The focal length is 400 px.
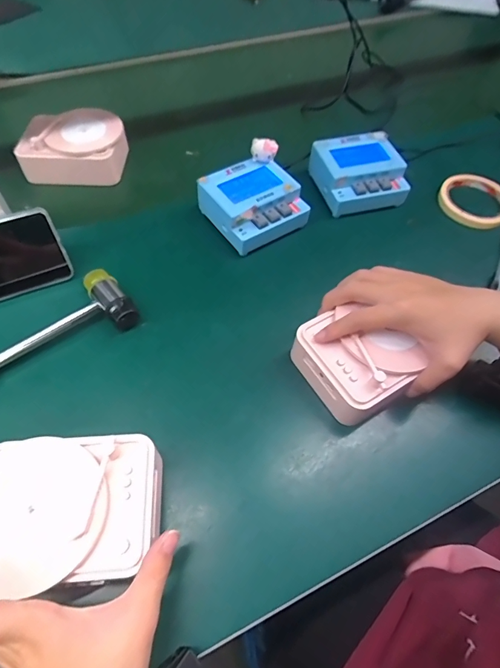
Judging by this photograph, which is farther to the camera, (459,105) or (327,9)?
(327,9)

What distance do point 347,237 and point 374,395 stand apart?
0.264 m

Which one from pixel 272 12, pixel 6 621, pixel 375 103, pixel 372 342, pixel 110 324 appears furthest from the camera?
pixel 272 12

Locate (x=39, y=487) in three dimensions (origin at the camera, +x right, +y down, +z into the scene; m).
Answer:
(-0.152, 0.110, 0.290)

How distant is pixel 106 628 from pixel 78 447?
0.119 meters

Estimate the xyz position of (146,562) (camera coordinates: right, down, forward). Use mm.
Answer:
(-68, 151, 266)

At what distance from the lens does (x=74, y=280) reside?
445 mm

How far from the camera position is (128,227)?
47.4 cm

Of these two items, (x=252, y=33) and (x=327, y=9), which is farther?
(x=252, y=33)

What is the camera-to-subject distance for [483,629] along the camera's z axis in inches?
10.73

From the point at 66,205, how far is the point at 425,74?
68.5 cm

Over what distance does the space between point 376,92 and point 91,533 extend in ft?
2.459

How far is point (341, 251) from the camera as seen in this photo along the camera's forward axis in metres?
0.541

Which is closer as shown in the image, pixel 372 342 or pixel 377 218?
pixel 372 342

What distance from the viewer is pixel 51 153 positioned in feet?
1.703

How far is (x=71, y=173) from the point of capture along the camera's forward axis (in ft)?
1.756

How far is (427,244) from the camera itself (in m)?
0.531

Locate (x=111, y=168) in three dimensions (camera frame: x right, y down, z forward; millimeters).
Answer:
(-184, -219, 533)

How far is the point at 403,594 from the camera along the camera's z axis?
1.389 ft

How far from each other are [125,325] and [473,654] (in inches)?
14.87

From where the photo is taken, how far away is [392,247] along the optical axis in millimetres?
544

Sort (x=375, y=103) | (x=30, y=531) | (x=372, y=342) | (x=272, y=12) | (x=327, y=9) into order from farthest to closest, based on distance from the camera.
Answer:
1. (x=272, y=12)
2. (x=327, y=9)
3. (x=375, y=103)
4. (x=372, y=342)
5. (x=30, y=531)

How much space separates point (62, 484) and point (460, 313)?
33.9 centimetres
